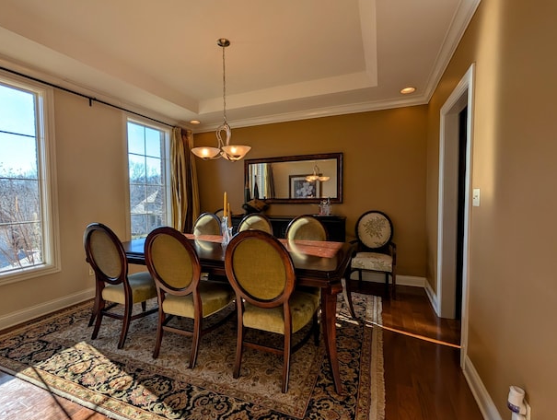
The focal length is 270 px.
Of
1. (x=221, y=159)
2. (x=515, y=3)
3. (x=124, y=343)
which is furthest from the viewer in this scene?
(x=221, y=159)

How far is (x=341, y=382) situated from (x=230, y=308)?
4.84 feet

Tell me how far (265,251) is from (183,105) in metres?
3.09

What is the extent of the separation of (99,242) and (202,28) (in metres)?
1.99

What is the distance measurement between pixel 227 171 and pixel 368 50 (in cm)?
288

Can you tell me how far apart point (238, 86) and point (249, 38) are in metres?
1.09

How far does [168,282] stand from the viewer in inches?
79.3

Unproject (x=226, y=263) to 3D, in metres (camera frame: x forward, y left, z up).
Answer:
(1.74, 0.34, -0.34)

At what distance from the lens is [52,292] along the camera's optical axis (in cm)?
288

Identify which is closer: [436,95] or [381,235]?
[436,95]

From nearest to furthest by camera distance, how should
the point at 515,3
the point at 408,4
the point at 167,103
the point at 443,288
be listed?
the point at 515,3 → the point at 408,4 → the point at 443,288 → the point at 167,103

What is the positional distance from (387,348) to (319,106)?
304cm

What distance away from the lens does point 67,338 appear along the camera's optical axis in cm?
229

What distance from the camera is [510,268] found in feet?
4.25

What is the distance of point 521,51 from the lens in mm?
1214

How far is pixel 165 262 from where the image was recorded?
6.45 feet

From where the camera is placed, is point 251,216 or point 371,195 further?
point 371,195

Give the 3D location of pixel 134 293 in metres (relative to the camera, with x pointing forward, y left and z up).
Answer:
(2.21, 1.17, -0.67)

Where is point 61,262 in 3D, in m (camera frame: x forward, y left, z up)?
(2.94, 2.36, -0.57)

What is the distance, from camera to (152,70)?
3.11m

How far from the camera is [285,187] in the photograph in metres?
4.26

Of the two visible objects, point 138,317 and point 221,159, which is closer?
point 138,317

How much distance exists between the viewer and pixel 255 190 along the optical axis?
14.6 ft
